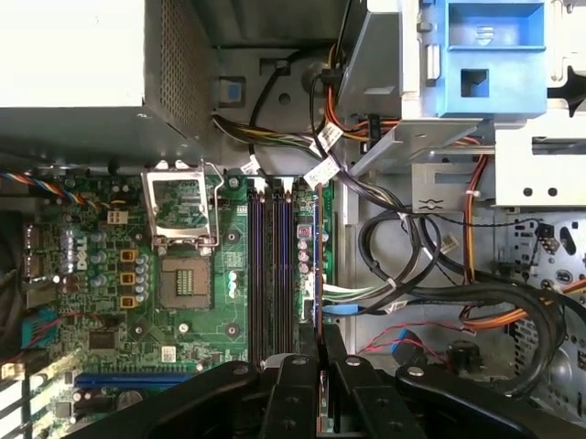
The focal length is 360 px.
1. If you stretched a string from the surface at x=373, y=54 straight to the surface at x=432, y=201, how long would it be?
110 millimetres
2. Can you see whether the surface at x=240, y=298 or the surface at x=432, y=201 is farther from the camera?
The surface at x=240, y=298
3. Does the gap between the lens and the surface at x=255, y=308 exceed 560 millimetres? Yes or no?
No
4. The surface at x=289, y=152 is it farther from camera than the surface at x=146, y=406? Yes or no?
Yes
